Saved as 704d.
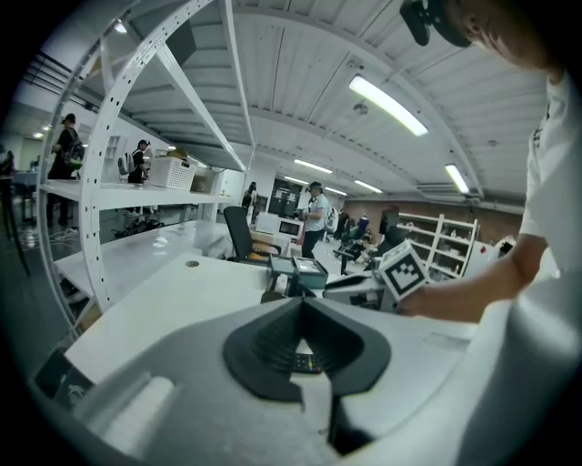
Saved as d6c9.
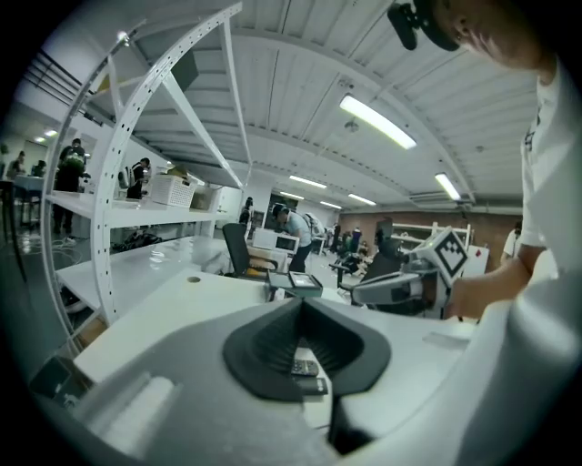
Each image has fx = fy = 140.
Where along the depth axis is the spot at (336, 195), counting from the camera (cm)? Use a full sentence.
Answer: The depth of the spot at (336, 195) is 472 centimeters.
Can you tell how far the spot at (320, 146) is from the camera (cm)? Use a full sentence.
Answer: Looking through the camera, the spot at (320, 146) is about 275 centimeters away.
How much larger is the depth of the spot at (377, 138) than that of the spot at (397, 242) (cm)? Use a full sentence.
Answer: How much farther the spot at (377, 138) is than the spot at (397, 242) from the camera: 96 centimeters.
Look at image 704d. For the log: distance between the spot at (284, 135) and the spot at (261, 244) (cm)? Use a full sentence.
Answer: The distance from the spot at (284, 135) to the spot at (261, 244) is 313 centimeters.
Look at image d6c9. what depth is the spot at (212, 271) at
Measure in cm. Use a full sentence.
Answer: The spot at (212, 271) appears at a camera distance of 120 centimeters.
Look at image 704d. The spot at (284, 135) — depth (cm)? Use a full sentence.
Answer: Seen from the camera, the spot at (284, 135) lies at a depth of 315 centimeters.
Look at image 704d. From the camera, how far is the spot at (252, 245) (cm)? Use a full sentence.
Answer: Judging by eye, the spot at (252, 245) is 134 centimeters from the camera.
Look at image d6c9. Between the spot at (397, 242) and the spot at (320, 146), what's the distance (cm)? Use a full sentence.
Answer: The straight-line distance between the spot at (397, 242) and the spot at (320, 146) is 263 centimeters.
